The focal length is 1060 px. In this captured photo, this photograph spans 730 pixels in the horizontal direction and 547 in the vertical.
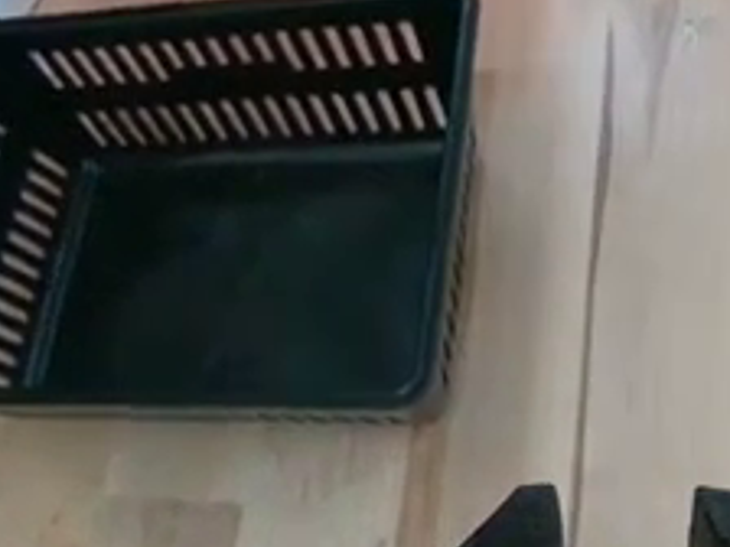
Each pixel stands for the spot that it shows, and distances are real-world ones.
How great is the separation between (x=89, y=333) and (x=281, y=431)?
71 mm

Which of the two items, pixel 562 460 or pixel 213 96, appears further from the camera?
pixel 213 96

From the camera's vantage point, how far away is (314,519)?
0.28 m

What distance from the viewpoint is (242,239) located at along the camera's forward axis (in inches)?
12.67

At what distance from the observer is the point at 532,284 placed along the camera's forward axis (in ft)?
0.93

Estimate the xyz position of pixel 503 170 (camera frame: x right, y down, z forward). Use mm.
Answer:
(40, -29, 304)

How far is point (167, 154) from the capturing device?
0.34 m

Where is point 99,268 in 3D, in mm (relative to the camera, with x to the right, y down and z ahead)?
(-78, -1, 335)

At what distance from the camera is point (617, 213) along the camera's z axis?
0.28 m

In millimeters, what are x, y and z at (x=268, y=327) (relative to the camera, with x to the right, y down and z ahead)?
(-26, 16, 305)

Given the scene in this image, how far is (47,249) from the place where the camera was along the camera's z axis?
0.34 metres

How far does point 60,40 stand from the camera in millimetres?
317

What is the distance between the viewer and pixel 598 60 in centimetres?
31.0

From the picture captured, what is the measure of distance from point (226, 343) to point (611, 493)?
118mm

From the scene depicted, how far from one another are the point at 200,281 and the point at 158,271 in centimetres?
1.5

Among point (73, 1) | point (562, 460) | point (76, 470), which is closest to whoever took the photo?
point (562, 460)

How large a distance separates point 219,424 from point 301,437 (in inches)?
0.99

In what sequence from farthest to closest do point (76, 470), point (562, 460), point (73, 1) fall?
point (73, 1) > point (76, 470) > point (562, 460)

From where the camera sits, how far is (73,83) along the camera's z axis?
32.9 centimetres

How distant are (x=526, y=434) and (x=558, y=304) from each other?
37 millimetres

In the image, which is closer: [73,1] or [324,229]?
[324,229]
